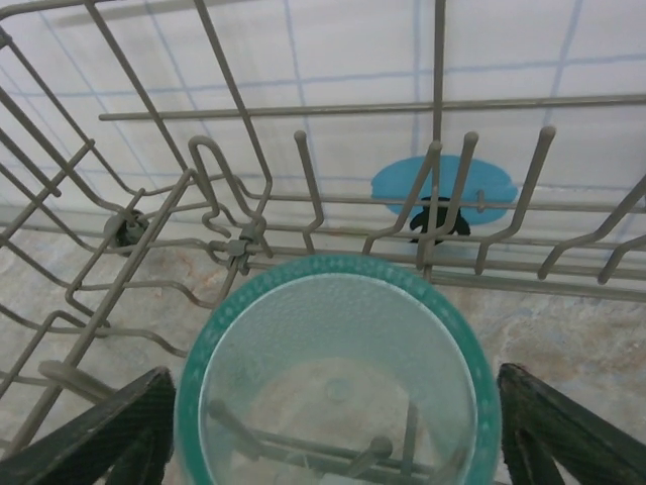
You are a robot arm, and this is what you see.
<question>please estimate depth for the dish rack at (x=304, y=112)
I need it in millimeters.</question>
<answer>~234 mm</answer>
<question>If I'm looking through this camera, how far away is the surface at (x=590, y=321), in millimeters?</question>
<answer>~208 mm</answer>
<question>Camera-to-surface at (x=273, y=366) range, in millimeters?</question>
<answer>~84 mm</answer>
<question>Figure out whether the surface at (x=123, y=78) or the surface at (x=595, y=388) is nearer the camera.</question>
<answer>the surface at (x=595, y=388)</answer>
<question>How much distance lies between the surface at (x=595, y=388) and the dish rack at (x=304, y=112), point to point, in millimeters?</question>
<answer>~209 mm</answer>
<question>Report the depth value at the surface at (x=105, y=252). I need it in millimeters.</question>
<answer>~259 mm</answer>
<question>The surface at (x=571, y=226) is how far from the camera, in millimeters?</question>
<answer>~236 mm</answer>
